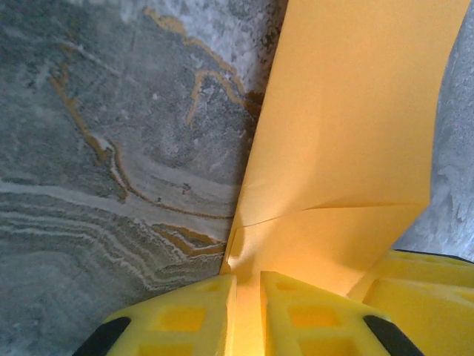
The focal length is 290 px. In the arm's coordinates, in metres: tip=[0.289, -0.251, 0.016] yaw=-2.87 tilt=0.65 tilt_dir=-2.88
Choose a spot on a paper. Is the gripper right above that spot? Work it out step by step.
Paper: at (348, 126)
Going straight down, the gripper lands at: (243, 286)
Gap right in the picture ≈ 0.043 m
Gap up in the picture ≈ 0.045 m
Picture right, in the arm's axes = (cos(yaw), sin(yaw)) = (cos(-2.87), sin(-2.87)) = (-0.963, -0.268)
Picture up, in the arm's axes = (-sin(yaw), cos(yaw)) = (0.268, -0.963)
Move = gap right × picture right + gap up × picture up = 0.043 × (-0.963, -0.268) + 0.045 × (0.268, -0.963) = (-0.029, -0.055) m
New position = tip + move = (0.289, -0.251) + (-0.029, -0.055) = (0.260, -0.306) m
Distance to move = √((-0.029)² + (-0.055)²) = 0.062 m
Lined up (within 0.02 m)? 0.062 ≥ 0.02, so no
